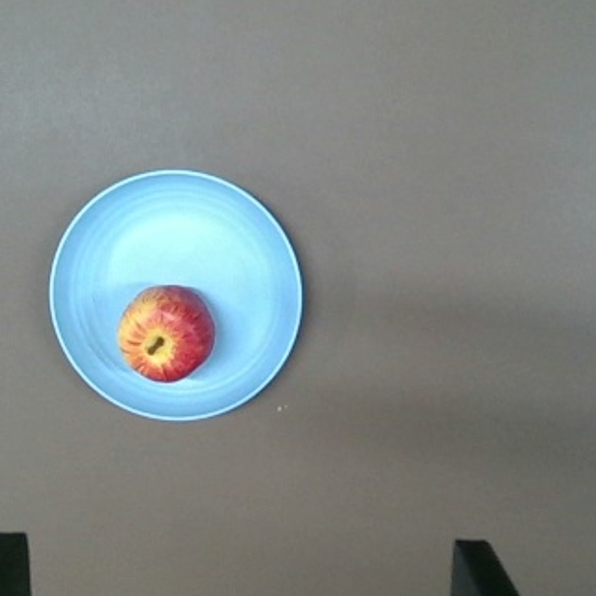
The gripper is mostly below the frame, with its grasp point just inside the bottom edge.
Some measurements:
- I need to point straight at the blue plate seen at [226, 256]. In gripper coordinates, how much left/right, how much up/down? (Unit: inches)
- 1.5 inches to the left, 2.7 inches up
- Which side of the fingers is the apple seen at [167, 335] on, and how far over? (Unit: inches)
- 3.1 inches to the left
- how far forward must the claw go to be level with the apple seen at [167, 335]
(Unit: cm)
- approximately 36.9 centimetres
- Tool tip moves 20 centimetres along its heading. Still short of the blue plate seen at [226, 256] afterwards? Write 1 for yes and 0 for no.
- 1
